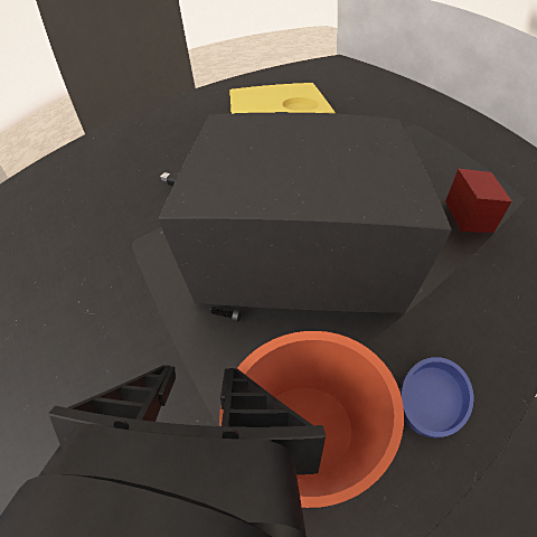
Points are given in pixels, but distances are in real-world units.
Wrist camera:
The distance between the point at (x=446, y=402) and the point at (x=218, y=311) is 18.1 centimeters.
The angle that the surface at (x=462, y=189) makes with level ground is 90 degrees.
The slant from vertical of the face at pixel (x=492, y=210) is 0 degrees.
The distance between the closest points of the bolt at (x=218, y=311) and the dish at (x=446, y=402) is 12.6 centimeters.
